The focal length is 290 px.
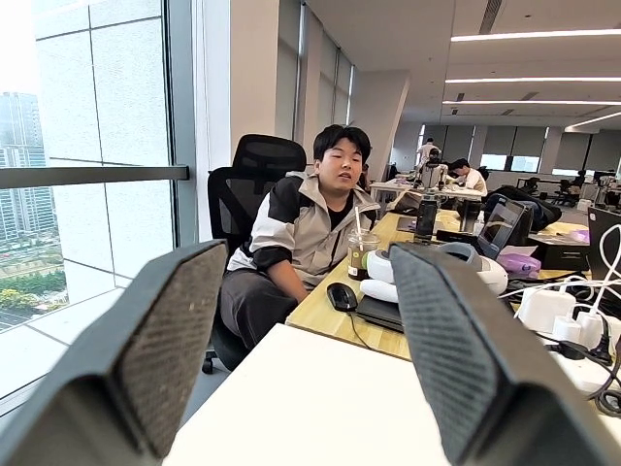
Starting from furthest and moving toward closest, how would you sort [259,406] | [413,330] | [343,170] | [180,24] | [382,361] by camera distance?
[180,24]
[343,170]
[382,361]
[259,406]
[413,330]

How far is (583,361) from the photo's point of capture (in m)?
0.477

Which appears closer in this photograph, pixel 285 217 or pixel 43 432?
pixel 43 432

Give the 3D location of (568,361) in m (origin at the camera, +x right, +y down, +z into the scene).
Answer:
(0.429, 0.201, 0.485)

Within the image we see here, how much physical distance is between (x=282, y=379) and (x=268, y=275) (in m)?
0.562

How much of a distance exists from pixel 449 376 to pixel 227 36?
166.0cm

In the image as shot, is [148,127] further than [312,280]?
Yes

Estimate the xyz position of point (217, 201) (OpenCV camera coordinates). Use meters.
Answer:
(-0.375, -0.160, 1.213)

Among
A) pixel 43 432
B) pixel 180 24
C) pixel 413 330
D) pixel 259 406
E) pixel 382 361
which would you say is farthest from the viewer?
pixel 180 24

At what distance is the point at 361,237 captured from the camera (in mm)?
837

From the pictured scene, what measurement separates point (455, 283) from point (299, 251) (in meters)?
1.015

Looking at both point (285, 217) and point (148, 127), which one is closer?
point (285, 217)

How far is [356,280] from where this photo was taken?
830 mm

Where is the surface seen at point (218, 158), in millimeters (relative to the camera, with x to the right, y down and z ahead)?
(-469, -425, 1538)

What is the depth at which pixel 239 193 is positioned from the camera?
1.231 metres

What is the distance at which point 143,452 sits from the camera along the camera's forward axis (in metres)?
0.060

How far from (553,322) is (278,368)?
1.673ft

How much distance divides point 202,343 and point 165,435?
22mm

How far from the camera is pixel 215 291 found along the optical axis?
91mm

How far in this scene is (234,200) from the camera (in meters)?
1.226

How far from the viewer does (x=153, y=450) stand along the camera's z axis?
6.3 centimetres

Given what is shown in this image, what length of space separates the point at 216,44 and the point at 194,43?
0.385 feet

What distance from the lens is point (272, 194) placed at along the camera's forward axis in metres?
1.106
